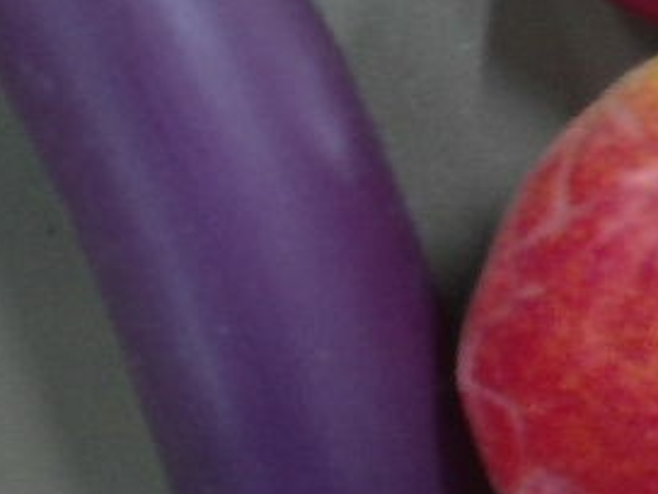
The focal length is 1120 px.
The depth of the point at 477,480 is 5.5 inches.
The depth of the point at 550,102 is 6.6 inches.
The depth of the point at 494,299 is 4.7 inches.
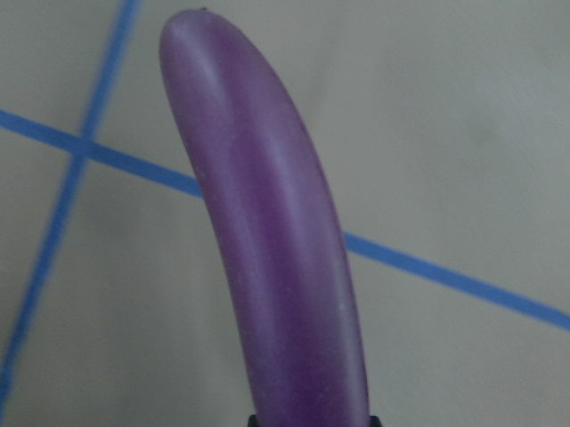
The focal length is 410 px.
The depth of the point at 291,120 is 4.6 inches.
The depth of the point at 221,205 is 4.5 inches.
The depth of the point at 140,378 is 9.5 inches.
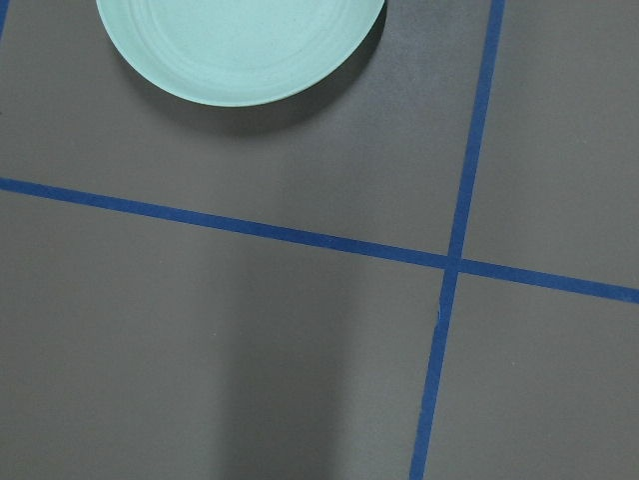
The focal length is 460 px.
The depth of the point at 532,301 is 13.1 inches.
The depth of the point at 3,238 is 14.8 inches.
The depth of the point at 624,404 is 12.8 inches.
